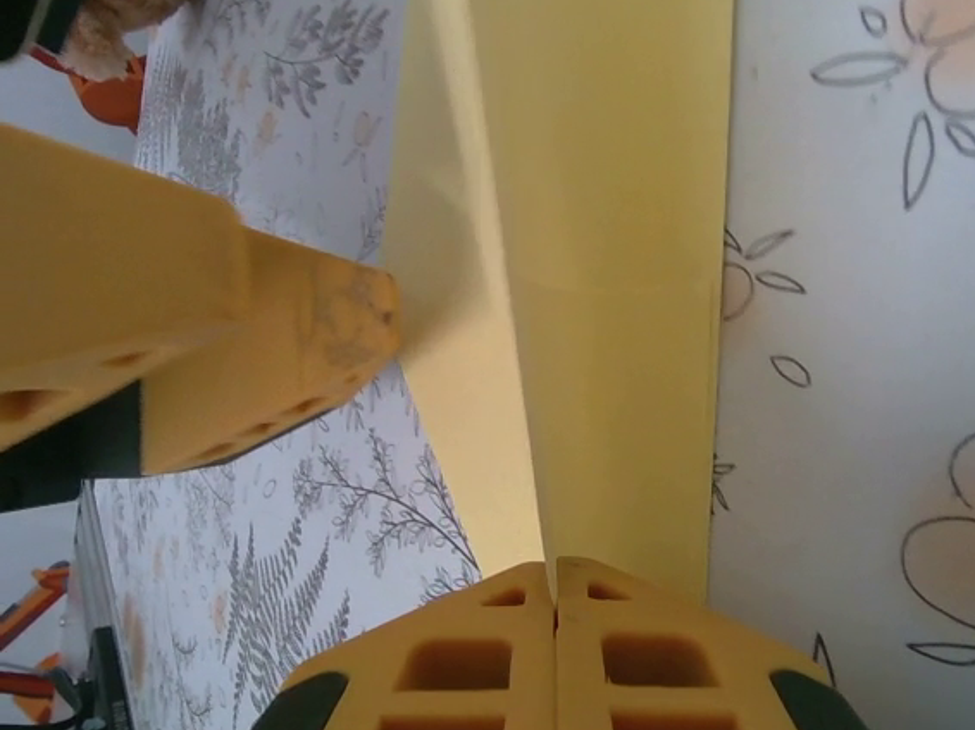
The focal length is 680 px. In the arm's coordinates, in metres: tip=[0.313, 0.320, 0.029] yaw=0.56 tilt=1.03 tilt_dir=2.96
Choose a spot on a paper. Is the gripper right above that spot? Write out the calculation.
Paper: at (603, 247)
Going straight down, the gripper lands at: (629, 582)
Offset right in the picture ~ 0.004 m
Offset up in the picture ~ 0.051 m
Picture right, in the arm's axes = (cos(yaw), sin(yaw)) = (cos(0.56), sin(0.56)) = (0.847, 0.531)
Picture up, in the arm's axes = (-sin(yaw), cos(yaw)) = (-0.531, 0.847)
Move = offset right * picture right + offset up * picture up = 0.004 * (0.847, 0.531) + 0.051 * (-0.531, 0.847) = (-0.024, 0.045) m
New position = tip + move = (0.313, 0.320) + (-0.024, 0.045) = (0.289, 0.365) m
Length of the move = sqrt((-0.024)**2 + 0.045**2) = 0.051 m
Lined up (within 0.02 m)? 0.051 >= 0.02, so no
